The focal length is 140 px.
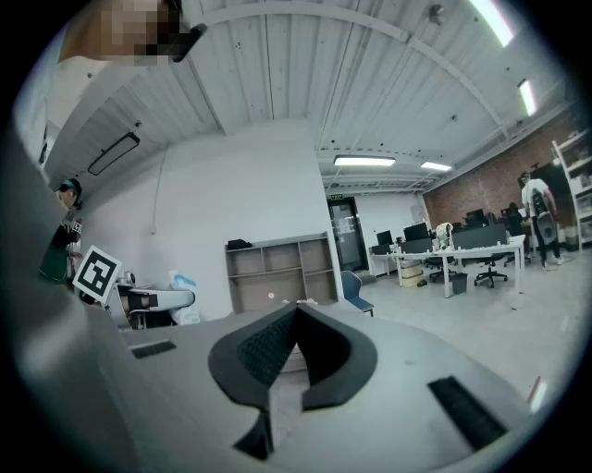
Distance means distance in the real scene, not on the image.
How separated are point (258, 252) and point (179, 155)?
169.9 cm

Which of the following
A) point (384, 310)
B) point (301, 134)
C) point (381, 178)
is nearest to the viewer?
point (301, 134)

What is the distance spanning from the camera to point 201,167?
4.424 ft

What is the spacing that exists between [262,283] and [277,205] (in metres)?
0.738

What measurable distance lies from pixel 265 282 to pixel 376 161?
8.092ft

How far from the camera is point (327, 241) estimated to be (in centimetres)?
117.1

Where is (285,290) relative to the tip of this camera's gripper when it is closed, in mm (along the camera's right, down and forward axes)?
(-92, 458, 1091)

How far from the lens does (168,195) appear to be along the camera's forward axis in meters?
1.275

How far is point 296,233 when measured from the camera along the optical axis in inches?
50.34

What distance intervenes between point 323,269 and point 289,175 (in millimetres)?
997

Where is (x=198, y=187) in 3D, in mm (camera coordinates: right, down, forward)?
(-1075, -505, 1305)

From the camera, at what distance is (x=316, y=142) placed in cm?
208.8

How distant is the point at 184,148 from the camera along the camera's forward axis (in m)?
1.393

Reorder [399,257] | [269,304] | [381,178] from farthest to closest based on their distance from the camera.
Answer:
[381,178], [399,257], [269,304]

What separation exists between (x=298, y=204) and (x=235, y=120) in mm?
1456

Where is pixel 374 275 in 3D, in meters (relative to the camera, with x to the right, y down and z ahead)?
(2.292, 1.237, 3.706)

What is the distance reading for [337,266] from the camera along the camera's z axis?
1258mm

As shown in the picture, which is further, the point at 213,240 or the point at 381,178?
the point at 381,178

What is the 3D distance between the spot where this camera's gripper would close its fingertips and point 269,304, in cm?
123.8

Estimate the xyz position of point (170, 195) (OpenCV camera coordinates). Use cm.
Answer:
(-147.7, -45.4, 127.7)

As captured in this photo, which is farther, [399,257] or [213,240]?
[399,257]

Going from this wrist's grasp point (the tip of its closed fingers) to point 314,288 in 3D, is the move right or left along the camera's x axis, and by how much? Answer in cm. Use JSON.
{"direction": "right", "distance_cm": 16.9}

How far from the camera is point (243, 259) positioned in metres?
1.226

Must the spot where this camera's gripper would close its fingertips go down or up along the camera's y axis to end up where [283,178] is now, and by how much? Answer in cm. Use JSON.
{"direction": "up", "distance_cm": 61.9}

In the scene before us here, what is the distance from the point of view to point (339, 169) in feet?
8.734

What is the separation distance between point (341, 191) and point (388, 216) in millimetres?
1855

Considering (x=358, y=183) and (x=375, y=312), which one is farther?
(x=358, y=183)
